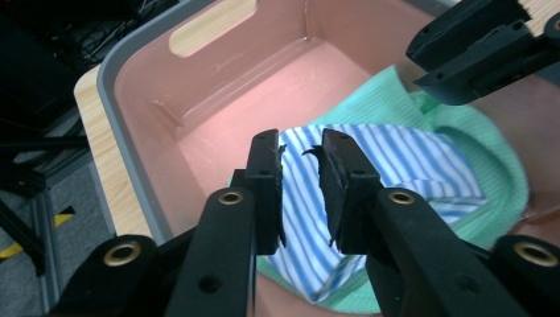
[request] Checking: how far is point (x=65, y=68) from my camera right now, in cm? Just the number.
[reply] 117.6
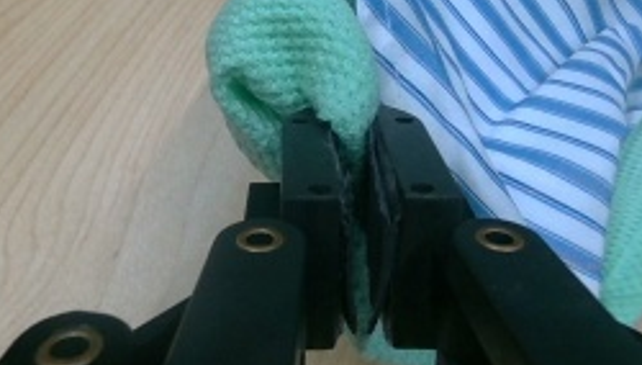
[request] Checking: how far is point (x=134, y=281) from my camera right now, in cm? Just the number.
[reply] 15.0
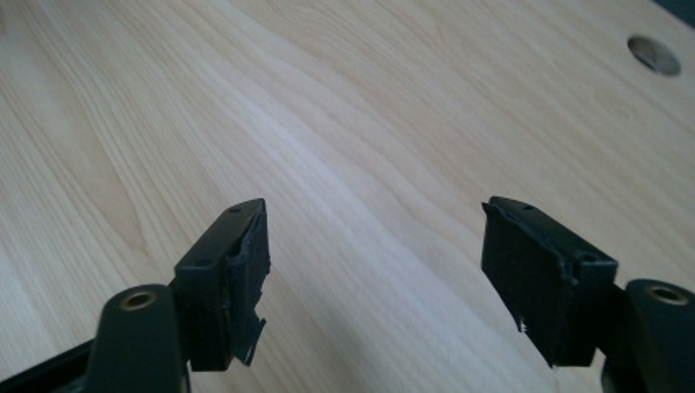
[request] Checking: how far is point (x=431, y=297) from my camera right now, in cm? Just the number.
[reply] 16.1
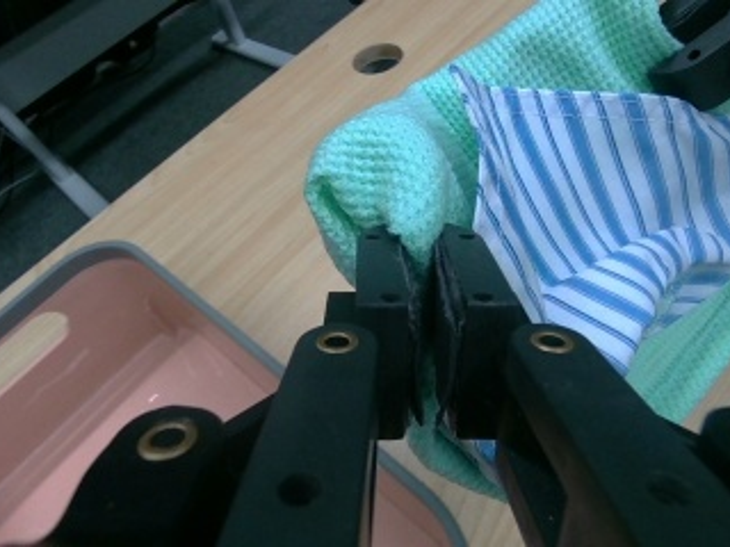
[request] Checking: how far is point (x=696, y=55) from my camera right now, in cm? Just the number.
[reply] 12.8
